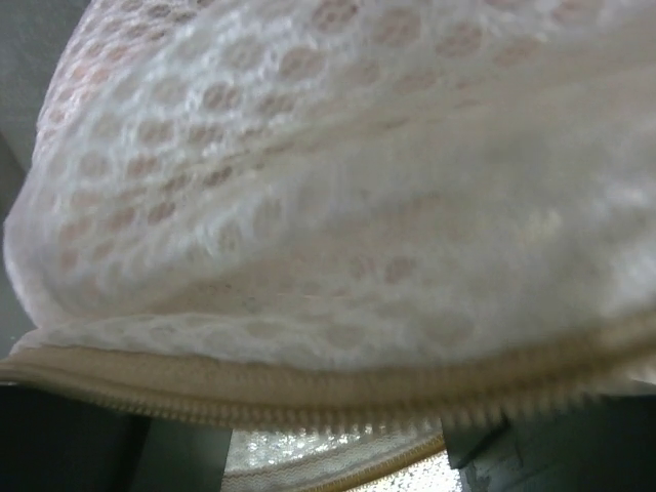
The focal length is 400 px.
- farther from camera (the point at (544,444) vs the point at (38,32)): The point at (38,32).
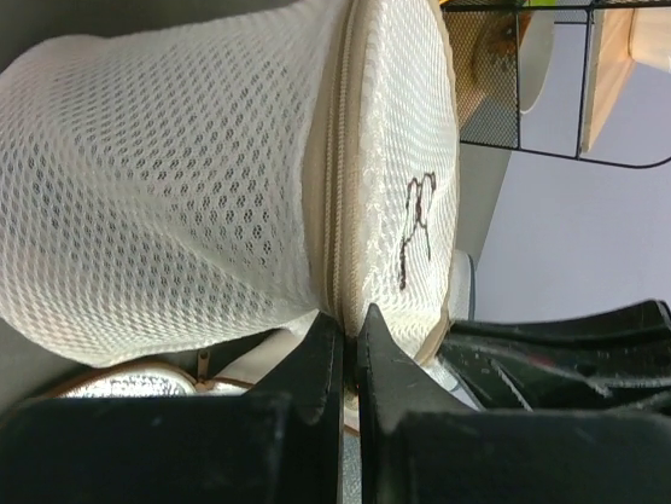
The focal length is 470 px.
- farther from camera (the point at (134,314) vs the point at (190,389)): The point at (190,389).
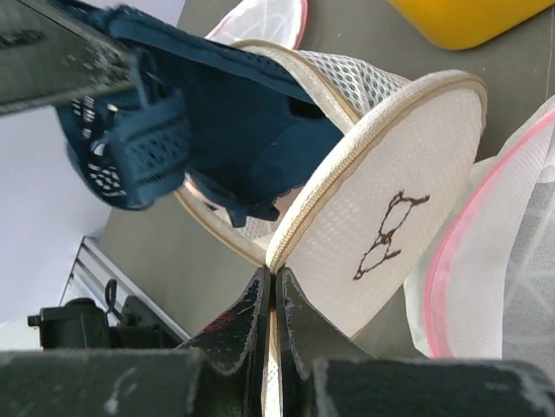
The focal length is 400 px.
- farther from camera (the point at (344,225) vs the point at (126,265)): The point at (126,265).
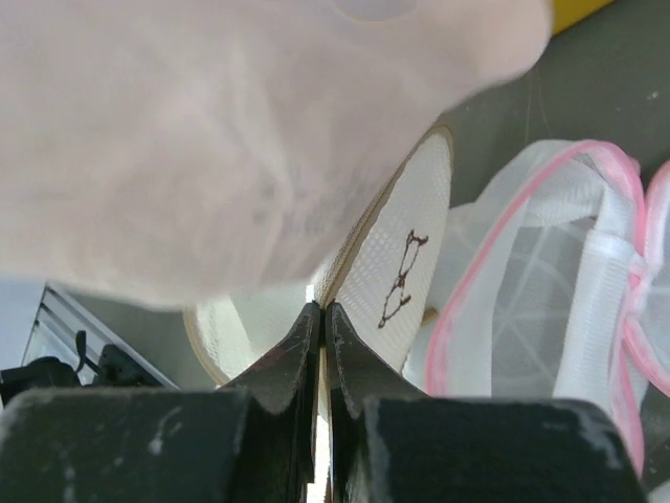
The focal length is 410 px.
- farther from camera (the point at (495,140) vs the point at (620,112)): The point at (495,140).
